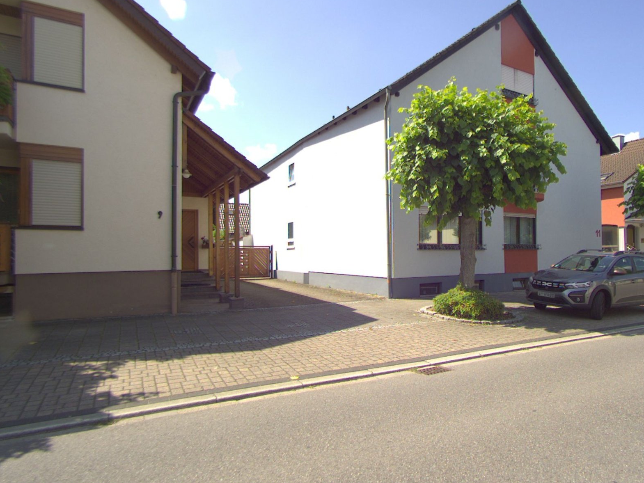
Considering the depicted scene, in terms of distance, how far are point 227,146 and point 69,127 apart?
3.25 metres

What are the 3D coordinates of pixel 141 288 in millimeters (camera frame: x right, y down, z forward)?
(-4016, 1021, 9350)

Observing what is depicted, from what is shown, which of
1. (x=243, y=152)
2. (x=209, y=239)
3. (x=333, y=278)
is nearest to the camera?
(x=243, y=152)

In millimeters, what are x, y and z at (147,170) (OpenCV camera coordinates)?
(-3902, -1536, 9437)

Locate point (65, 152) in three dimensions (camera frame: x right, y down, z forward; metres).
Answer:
(-5.31, -1.78, 8.81)

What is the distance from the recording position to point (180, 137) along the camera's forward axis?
990 cm

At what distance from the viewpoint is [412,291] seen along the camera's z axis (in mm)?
12552

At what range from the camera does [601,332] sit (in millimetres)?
7389

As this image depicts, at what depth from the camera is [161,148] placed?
376 inches

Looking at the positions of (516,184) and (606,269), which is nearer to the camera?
(516,184)

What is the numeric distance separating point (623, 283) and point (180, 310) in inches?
417

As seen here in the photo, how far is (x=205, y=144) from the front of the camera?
11.2 metres

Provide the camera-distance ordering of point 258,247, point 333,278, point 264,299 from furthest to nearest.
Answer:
point 258,247 → point 333,278 → point 264,299

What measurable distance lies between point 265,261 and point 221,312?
1207cm

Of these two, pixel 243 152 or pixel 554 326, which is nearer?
pixel 554 326

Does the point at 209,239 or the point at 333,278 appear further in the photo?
the point at 333,278

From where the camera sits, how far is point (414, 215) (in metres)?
12.7

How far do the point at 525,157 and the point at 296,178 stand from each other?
37.4 feet

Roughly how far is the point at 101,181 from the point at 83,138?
2.96 feet

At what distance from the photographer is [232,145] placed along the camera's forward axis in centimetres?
1024

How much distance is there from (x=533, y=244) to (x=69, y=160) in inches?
595

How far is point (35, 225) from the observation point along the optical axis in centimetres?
852

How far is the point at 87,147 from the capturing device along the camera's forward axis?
893cm
